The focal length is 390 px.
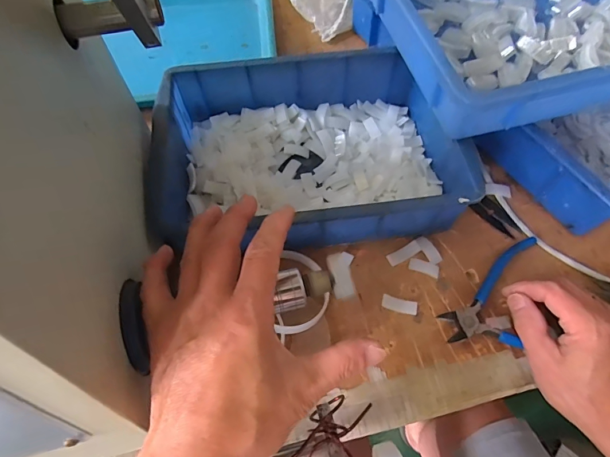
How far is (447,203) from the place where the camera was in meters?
0.338

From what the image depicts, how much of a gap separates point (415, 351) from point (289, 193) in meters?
0.196

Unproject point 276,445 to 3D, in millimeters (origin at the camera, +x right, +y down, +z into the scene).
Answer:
(-15, 111, 199)

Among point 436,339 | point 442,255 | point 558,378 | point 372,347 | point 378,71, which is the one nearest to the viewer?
point 372,347

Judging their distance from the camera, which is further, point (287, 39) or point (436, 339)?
point (287, 39)

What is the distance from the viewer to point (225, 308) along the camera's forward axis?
0.210 meters

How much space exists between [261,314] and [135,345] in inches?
3.35

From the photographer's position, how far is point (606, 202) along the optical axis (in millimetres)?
341

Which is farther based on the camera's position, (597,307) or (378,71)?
(378,71)

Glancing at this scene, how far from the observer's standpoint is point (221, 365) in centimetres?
19.8

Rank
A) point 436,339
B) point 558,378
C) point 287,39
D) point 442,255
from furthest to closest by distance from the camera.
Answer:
point 287,39
point 442,255
point 436,339
point 558,378

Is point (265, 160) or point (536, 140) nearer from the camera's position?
point (536, 140)

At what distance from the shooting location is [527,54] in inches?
15.59

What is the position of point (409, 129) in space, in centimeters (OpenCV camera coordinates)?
(12.2, -11.5, 45.6)

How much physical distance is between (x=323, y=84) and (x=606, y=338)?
360 mm

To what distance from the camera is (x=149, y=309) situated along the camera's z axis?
0.241 metres

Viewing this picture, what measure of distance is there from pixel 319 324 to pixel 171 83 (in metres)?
0.287

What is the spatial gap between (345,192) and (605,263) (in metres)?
0.271

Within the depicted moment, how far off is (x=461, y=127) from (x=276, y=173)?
193 millimetres

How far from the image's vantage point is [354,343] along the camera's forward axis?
232 millimetres

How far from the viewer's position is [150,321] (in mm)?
239

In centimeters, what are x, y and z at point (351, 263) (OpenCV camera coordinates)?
(4.7, 3.5, 39.8)

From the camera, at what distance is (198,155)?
42.8 cm
